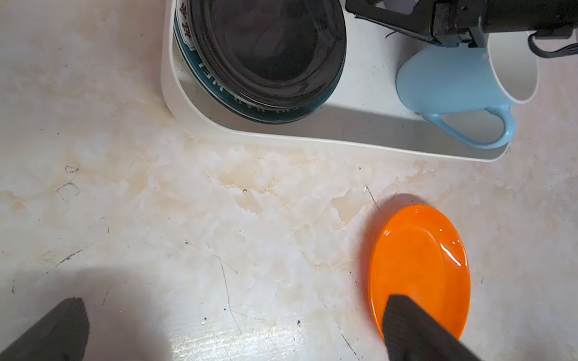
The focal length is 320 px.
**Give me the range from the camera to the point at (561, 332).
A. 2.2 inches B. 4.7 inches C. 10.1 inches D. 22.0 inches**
D

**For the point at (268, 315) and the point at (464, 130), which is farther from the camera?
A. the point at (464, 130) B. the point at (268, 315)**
A

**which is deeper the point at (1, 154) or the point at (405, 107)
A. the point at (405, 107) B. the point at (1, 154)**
A

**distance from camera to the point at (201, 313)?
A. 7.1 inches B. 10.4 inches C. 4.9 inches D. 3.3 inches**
B

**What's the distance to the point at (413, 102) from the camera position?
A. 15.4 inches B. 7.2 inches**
A

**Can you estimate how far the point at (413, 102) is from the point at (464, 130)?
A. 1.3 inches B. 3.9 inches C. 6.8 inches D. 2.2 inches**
D

